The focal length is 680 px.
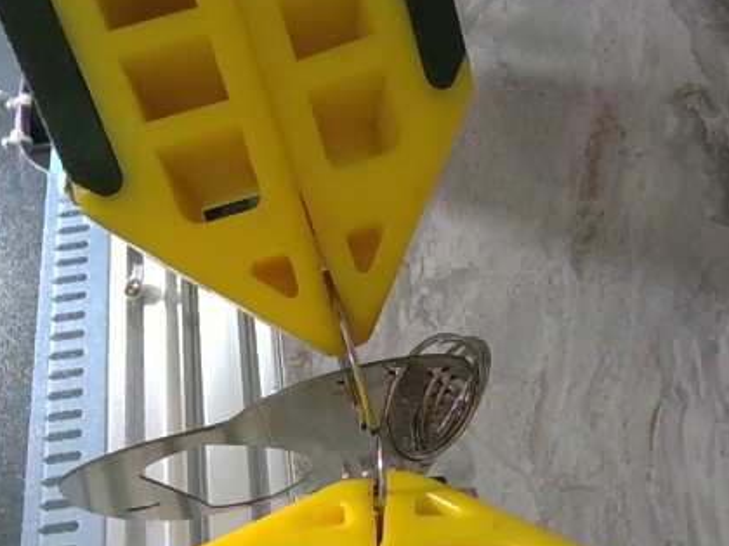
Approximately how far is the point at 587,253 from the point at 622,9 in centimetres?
19.4

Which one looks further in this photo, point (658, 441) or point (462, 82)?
point (658, 441)

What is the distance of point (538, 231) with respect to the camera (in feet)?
1.258

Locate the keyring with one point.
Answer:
(282, 427)

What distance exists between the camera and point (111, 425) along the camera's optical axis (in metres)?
0.343

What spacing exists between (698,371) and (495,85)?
20.9 cm

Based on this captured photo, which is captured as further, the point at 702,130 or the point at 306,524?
the point at 702,130

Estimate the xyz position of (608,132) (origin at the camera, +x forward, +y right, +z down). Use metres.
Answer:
(0.411, 0.149, -0.086)

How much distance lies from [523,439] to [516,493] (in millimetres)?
26

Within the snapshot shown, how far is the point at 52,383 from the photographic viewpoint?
354 millimetres

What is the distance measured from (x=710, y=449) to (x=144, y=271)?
30.9 cm

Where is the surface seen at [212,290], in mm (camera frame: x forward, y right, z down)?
(85, -19, 2)

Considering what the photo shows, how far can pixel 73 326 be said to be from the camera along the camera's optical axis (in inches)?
14.46

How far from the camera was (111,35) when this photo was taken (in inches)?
2.96

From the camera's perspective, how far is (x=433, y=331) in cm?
35.9

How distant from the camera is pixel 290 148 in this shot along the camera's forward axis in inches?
3.24

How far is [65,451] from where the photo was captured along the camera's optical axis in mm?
339

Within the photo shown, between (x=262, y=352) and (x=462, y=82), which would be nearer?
(x=462, y=82)
